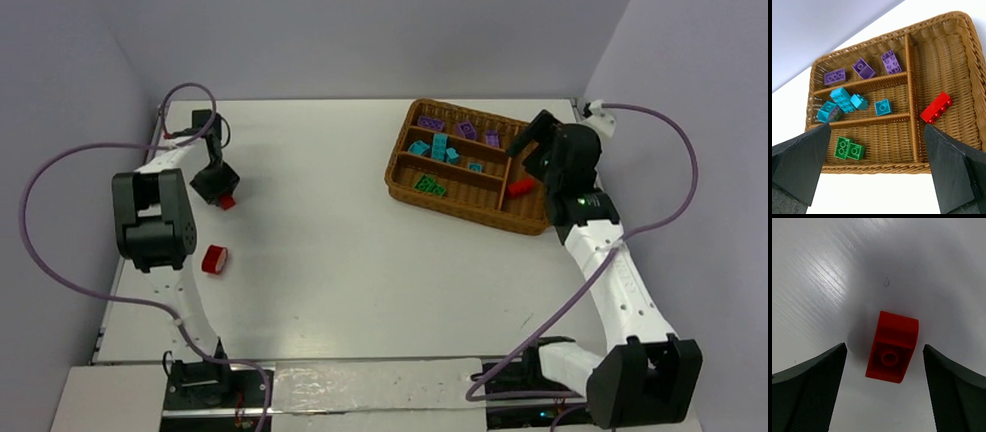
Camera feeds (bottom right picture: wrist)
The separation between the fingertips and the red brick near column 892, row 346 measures 1.4 cm.
